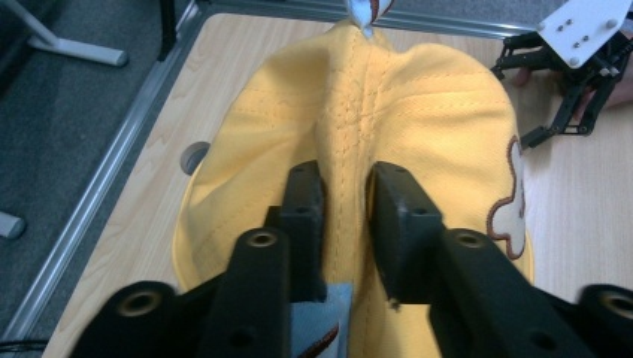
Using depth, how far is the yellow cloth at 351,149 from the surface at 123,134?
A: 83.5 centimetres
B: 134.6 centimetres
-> B
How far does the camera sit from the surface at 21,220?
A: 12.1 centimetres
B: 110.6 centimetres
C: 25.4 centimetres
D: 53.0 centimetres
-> B
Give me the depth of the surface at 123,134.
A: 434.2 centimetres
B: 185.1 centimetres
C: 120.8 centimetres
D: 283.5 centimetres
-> C
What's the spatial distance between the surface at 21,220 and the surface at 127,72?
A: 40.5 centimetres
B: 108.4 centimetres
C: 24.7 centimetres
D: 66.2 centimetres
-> D
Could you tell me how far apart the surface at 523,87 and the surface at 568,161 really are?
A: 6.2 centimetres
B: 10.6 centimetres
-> B
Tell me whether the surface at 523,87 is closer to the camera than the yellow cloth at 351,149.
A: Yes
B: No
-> B
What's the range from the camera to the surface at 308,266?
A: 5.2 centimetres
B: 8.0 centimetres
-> B
